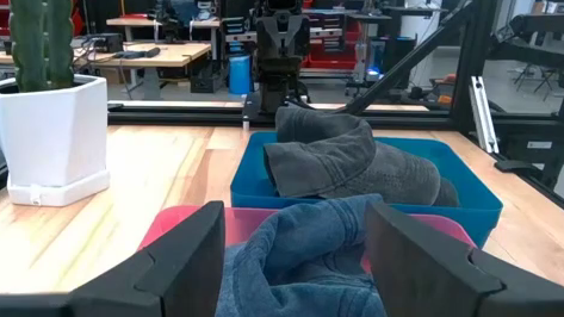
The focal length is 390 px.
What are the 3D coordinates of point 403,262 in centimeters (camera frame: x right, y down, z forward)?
(2.6, 2.2, 8.4)

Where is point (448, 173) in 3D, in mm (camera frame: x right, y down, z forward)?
(196, 17, 465)

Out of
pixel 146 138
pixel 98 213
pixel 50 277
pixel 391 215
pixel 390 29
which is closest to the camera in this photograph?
pixel 391 215

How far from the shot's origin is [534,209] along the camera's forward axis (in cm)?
48.6

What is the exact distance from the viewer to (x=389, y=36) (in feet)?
11.516

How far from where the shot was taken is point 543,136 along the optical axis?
0.768m

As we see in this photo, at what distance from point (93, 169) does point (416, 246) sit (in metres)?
0.483

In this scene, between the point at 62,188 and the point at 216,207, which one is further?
the point at 62,188

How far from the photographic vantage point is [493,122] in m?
0.744

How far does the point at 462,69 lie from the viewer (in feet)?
2.426

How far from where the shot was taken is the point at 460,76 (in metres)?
0.745

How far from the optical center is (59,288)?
1.045ft

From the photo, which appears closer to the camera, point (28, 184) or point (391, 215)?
point (391, 215)

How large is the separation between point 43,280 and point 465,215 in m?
0.372

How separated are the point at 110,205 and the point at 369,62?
3447 mm

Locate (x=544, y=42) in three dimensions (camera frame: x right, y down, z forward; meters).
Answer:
(0.570, -0.254, 0.861)

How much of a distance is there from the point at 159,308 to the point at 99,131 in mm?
471

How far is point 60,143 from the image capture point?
0.430m

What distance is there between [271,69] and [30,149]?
0.393 m

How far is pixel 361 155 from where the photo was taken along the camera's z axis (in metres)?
0.388

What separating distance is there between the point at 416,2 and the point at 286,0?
348.5cm

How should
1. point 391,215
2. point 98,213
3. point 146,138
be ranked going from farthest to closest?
point 146,138 > point 98,213 > point 391,215

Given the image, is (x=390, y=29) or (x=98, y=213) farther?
(x=390, y=29)
